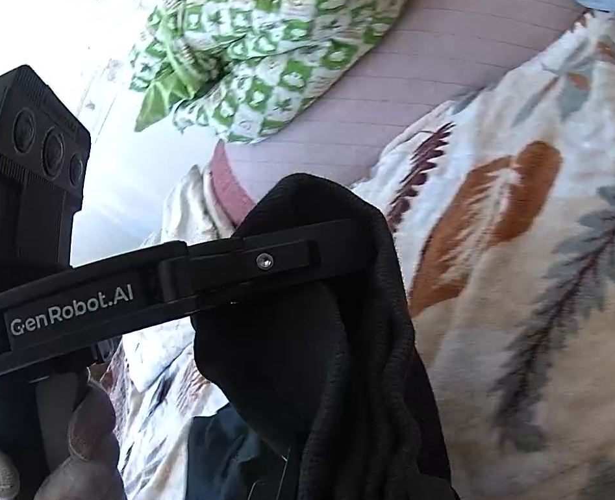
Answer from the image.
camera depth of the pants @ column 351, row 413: 4.1 inches.
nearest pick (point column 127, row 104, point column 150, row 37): Point column 150, row 37.
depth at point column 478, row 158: 12.7 inches.
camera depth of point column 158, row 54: 22.2 inches.
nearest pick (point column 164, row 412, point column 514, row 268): Point column 514, row 268.
